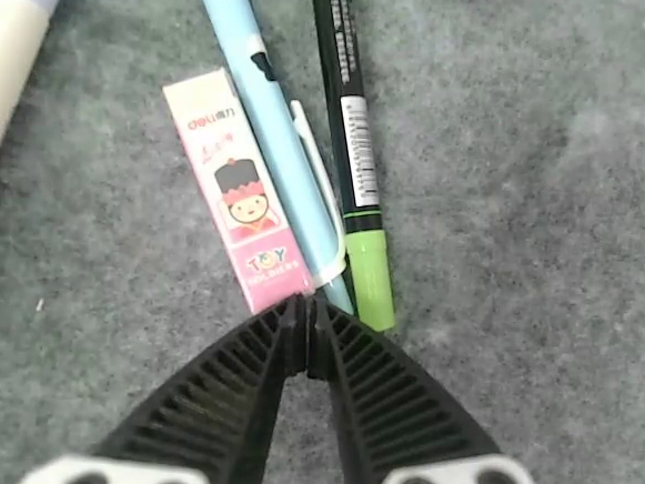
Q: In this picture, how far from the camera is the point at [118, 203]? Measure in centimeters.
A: 13.4 cm
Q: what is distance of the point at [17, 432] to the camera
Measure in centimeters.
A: 12.9 cm
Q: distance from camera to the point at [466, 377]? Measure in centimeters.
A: 13.7 cm
